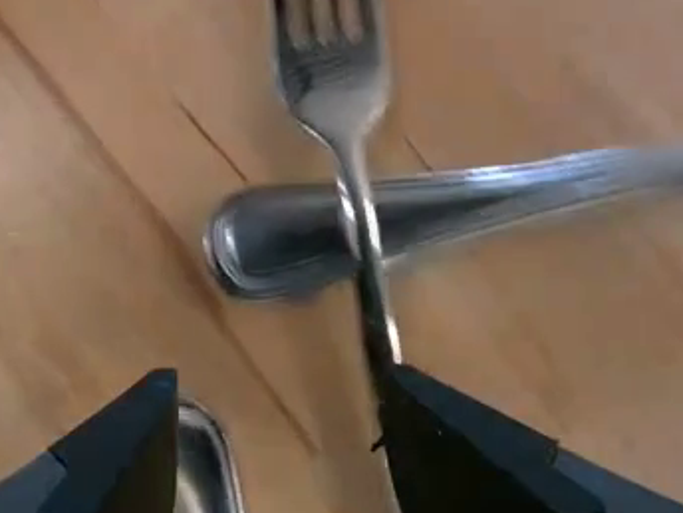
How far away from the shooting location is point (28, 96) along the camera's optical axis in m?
0.123

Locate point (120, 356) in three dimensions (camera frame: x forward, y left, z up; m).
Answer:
(0.125, 0.045, -0.020)

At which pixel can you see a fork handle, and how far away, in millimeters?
[370, 305], 129 millimeters

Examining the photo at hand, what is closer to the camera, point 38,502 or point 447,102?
point 38,502

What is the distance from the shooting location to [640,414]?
0.137 metres

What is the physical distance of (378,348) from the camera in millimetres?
129

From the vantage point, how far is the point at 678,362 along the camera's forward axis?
0.451ft

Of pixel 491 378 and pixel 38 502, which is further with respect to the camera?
pixel 491 378

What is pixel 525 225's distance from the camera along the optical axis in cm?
13.3

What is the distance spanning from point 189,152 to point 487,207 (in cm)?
5.9

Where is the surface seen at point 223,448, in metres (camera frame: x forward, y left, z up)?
(0.127, 0.024, -0.039)

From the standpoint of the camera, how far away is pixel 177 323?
12.6 cm

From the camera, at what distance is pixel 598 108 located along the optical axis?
135mm

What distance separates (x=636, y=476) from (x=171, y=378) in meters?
0.096

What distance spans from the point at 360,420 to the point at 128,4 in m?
0.095

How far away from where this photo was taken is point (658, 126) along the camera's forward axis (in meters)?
0.136

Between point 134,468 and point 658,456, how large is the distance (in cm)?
11.1
